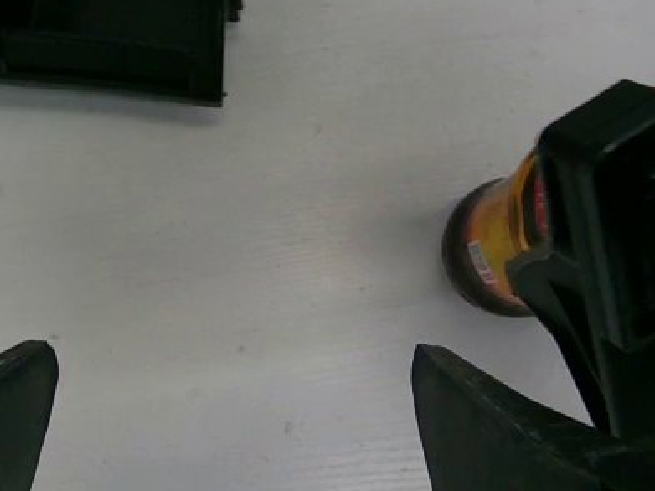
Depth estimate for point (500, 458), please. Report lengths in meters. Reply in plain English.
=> Roughly 0.098 meters from the viewpoint.
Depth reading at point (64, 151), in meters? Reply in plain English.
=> 0.330 meters or so.
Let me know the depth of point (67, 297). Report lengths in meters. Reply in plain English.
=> Point (67, 297) sits about 0.321 meters away.
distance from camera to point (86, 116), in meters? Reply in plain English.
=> Somewhere near 0.333 meters.
